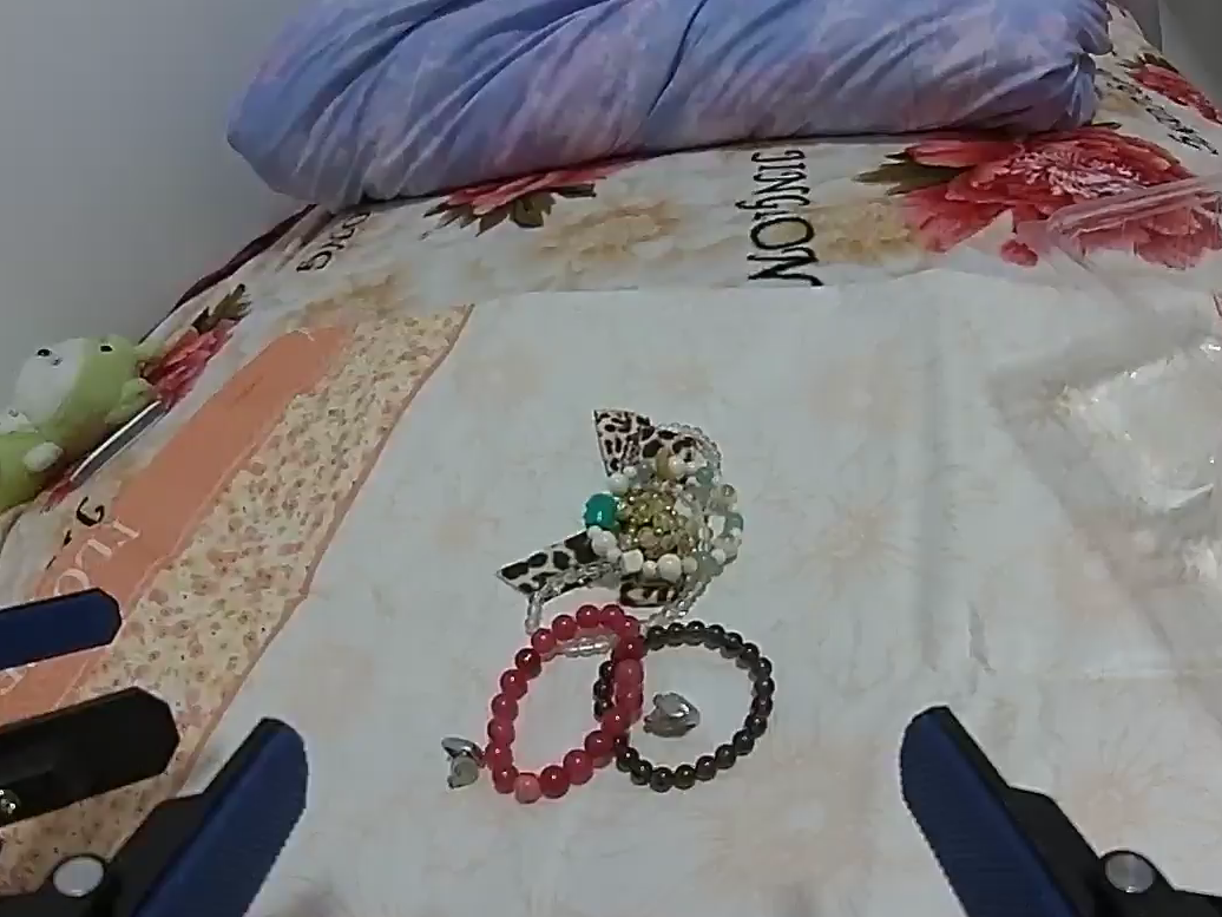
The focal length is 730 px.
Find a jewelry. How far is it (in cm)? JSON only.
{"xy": [597, 624], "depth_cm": 27.2}
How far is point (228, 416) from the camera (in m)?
0.448
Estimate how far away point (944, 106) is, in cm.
46.1
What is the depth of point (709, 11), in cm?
50.5
